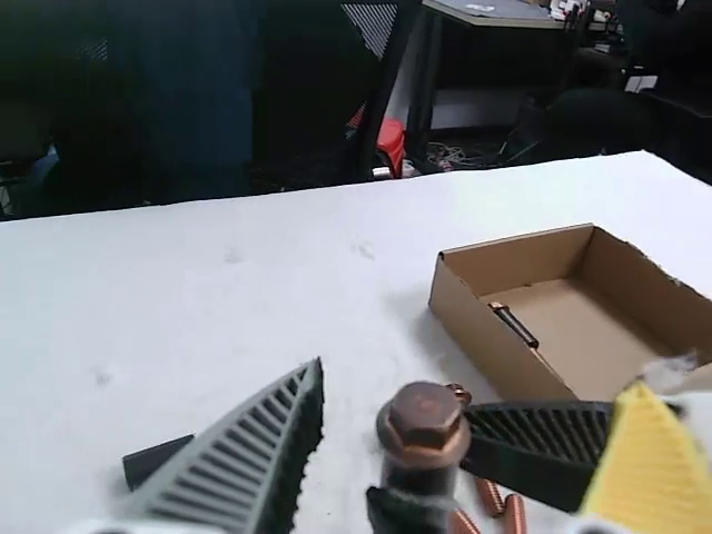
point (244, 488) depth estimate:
3.4 inches
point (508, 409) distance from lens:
5.0 inches
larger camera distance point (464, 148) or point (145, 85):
point (464, 148)
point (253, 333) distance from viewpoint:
14.4 inches
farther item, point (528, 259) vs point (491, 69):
point (491, 69)
